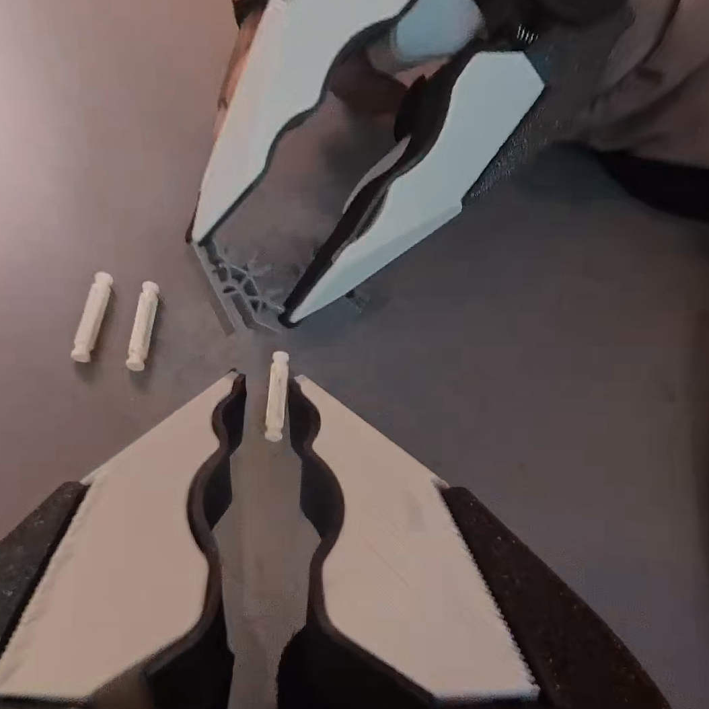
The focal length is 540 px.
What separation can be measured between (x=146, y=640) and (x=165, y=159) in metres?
0.205

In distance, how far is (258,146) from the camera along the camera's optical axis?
0.518 ft

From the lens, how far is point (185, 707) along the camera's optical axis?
0.063 meters

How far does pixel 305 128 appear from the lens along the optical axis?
26.8 centimetres

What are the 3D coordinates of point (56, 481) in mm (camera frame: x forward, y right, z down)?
(146, -89, 38)

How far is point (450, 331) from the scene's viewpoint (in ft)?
0.802

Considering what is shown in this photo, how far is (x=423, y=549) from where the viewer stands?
0.083 meters

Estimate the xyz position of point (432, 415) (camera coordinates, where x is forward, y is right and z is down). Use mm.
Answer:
(219, 28, 26)

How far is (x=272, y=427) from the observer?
0.182 meters

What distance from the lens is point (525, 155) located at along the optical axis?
0.621 feet

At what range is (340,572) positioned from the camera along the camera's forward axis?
0.076 meters

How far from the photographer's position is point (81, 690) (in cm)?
5.4

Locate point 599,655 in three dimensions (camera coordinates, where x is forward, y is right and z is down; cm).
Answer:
(6.9, 3.0, 3.9)
